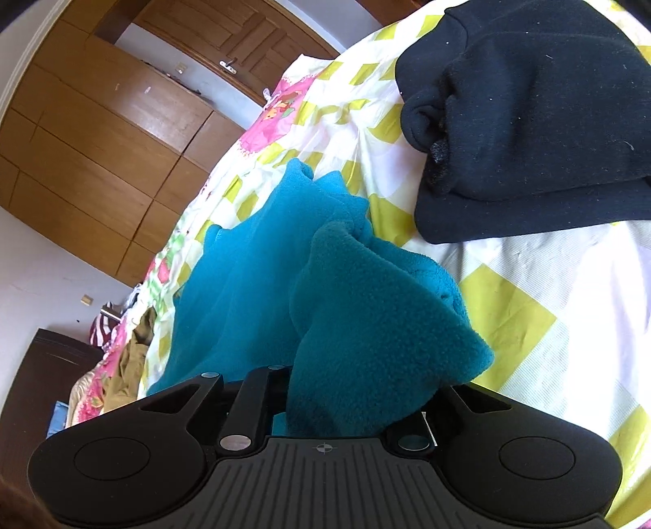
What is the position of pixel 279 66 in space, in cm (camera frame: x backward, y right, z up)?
(-224.1, -43.4, 197.2)

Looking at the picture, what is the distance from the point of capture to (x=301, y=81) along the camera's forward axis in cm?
81.2

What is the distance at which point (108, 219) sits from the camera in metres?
1.980

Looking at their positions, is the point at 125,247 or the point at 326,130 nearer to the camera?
the point at 326,130

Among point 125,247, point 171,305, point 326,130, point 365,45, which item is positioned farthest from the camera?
point 125,247

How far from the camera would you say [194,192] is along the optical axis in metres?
2.143

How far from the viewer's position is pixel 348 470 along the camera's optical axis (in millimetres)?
49

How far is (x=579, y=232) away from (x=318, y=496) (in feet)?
0.478

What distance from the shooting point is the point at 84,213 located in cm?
186.4

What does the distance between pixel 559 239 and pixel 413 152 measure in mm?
159

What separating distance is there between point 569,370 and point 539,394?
0.63 inches

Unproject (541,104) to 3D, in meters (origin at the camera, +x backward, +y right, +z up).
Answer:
(-0.086, 0.089, 0.074)

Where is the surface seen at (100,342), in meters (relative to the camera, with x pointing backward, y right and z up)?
(-1.511, -1.439, -0.380)

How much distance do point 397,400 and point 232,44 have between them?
2.996 metres

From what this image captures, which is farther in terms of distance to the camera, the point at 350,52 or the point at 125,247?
the point at 125,247

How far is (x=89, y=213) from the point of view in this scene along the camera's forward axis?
1.881m

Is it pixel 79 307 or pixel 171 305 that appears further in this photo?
pixel 79 307

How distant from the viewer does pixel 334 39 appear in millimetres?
2210

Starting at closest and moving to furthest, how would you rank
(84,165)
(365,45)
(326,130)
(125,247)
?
(326,130) → (365,45) → (84,165) → (125,247)

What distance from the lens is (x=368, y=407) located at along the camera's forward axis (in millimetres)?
71

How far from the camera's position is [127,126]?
167.1cm

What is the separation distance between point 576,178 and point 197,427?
15.5 centimetres

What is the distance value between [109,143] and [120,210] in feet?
1.855
